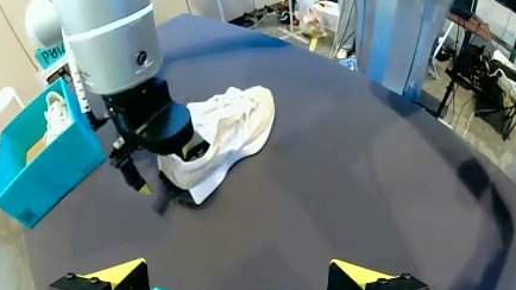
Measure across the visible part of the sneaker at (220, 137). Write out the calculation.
True size ≈ 13.5 cm
Edge pixels: (191, 103), (240, 159)
Size in the image = √((240 − 191)² + (159 − 103)²) = 74 px
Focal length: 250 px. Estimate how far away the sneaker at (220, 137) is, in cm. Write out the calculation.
Depth = focal length × true size ÷ size in the image = 250 × 13.5 ÷ 74 = 45.6 cm
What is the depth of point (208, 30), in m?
0.88
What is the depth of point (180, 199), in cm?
46.4
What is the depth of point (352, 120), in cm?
50.6
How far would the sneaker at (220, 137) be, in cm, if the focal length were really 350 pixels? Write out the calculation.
Depth = focal length × true size ÷ size in the image = 350 × 13.5 ÷ 74 = 63.9 cm
